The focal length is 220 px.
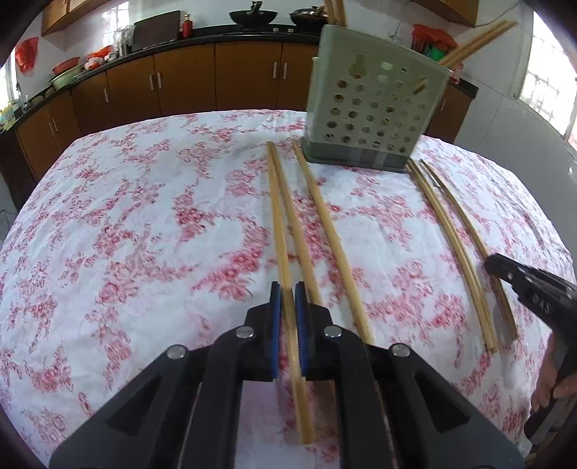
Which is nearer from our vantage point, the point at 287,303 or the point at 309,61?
the point at 287,303

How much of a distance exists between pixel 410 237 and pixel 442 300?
2.37 inches

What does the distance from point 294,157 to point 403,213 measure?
0.123 meters

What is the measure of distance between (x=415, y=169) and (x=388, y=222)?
11.8 centimetres

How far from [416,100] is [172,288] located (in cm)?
25.7

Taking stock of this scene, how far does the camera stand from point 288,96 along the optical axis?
113.4 cm

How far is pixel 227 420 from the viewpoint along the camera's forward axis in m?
0.037

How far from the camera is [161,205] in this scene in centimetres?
16.2

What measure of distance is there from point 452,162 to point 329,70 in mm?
301

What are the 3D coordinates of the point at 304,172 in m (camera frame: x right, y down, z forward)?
(0.016, -0.059, 0.201)

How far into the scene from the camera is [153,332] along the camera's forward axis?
102 mm

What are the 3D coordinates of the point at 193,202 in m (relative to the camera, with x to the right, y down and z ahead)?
(-0.076, -0.027, 0.167)

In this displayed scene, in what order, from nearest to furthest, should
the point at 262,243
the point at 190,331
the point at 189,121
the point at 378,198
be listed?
the point at 190,331 < the point at 262,243 < the point at 378,198 < the point at 189,121

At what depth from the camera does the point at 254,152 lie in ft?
0.724

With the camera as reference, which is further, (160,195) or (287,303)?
(160,195)

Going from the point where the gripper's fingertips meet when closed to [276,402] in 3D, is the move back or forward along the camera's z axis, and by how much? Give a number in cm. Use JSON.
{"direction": "back", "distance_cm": 4.2}

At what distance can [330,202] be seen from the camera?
0.182 m

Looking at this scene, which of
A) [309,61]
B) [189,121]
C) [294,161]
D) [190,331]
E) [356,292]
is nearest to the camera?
[190,331]

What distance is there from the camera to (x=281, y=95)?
1124 mm

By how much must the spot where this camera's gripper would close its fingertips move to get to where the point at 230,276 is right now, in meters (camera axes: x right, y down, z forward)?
(-0.034, -0.010, 0.001)

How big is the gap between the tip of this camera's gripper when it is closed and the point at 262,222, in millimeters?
57

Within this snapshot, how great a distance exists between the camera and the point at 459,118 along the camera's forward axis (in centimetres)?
119.2

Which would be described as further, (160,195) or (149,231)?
(160,195)

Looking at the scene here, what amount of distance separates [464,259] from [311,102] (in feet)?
0.680

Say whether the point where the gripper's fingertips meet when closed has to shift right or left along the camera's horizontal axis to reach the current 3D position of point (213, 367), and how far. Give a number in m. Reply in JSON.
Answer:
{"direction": "left", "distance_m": 0.021}

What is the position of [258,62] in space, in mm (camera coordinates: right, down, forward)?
(-157, -957, 943)

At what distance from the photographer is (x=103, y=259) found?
0.123 metres
